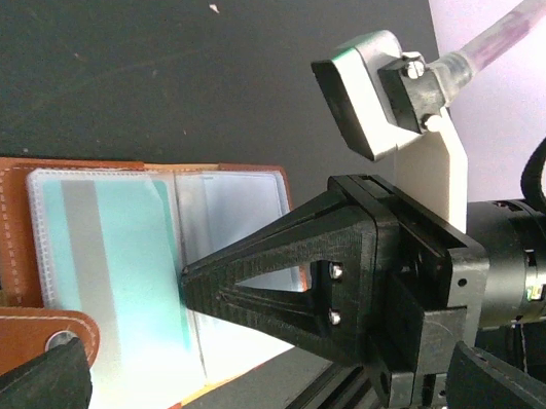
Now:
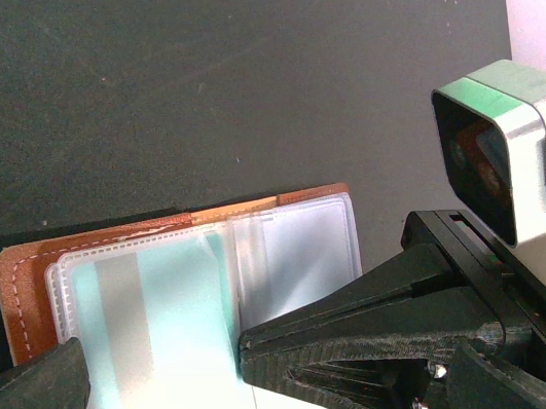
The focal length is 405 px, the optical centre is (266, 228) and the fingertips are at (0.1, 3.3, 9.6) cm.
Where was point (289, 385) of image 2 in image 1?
[223, 307]
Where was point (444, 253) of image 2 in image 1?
[345, 192]
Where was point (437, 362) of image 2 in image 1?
[332, 261]
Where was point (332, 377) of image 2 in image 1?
[263, 305]
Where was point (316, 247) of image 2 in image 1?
[251, 207]
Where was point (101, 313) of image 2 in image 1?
[67, 220]
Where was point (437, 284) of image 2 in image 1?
[333, 207]
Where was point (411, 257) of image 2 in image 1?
[321, 199]
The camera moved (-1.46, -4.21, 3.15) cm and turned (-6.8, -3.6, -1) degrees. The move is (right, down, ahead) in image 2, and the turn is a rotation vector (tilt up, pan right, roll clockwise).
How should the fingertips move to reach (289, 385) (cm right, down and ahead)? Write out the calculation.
Match in image 1: (223, 307)
Lens distortion: small
With the camera's turn undone = (223, 307) rotated by (6.8, 3.6, 1) degrees = (248, 257)
Shift in y = 257 − 385 = -128 px
Pixels from centre = 257 − 228 = 29 px
Depth = (focal length × move down − pixels from centre × move ahead) / shift = (405 × (-4.21) − 29 × 3.15) / (-128) = (-1705.05 − 91.35) / (-128) = -1796.4 / (-128) = 14.0 cm
Right of the camera = (x − centre x) × depth / focal length = (289 − 266) × 14.0 / 405 = 0.8 cm
Down from the camera = (y − centre y) × depth / focal length = (385 − 228) × 14.0 / 405 = 5.4 cm
Offset = (right, down, depth) − fingertips = (0.8, 5.4, 14.0) − (0.1, 3.3, 9.6) = (0.7, 2.1, 4.4) cm
Between the fingers? no
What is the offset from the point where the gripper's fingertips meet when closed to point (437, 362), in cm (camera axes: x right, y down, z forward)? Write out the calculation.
Match in image 1: (332, 261)
Lens distortion: small
With the camera's turn undone = (332, 261) rotated by (6.8, 3.6, 1) degrees = (358, 214)
Shift in y = 214 − 362 = -148 px
Pixels from centre = 214 − 228 = -14 px
Depth = (focal length × move down − pixels from centre × move ahead) / shift = (405 × (-4.21) − (-14) × 3.15) / (-148) = (-1705.05 − (-44.1)) / (-148) = -1660.95 / (-148) = 11.2 cm
Right of the camera = (x − centre x) × depth / focal length = (437 − 266) × 11.2 / 405 = 4.7 cm
Down from the camera = (y − centre y) × depth / focal length = (362 − 228) × 11.2 / 405 = 3.7 cm
Offset = (right, down, depth) − fingertips = (4.7, 3.7, 11.2) − (0.1, 3.3, 9.6) = (4.6, 0.4, 1.6) cm
Between the fingers? maybe
